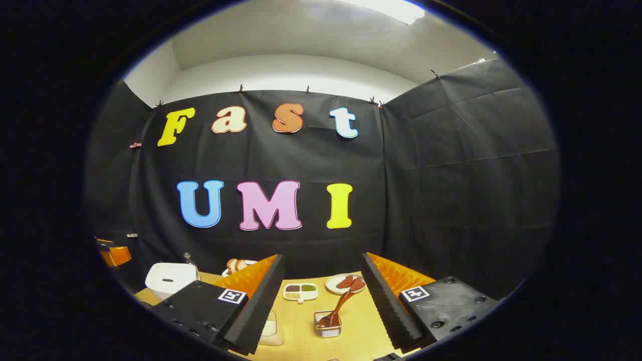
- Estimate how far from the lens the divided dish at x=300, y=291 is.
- The depth is 60.6 cm.
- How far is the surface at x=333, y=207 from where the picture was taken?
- About 98.5 cm.
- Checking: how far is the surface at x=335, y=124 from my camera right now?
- The depth is 112.9 cm.
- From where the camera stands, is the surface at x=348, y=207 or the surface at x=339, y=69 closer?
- I'd say the surface at x=348, y=207.
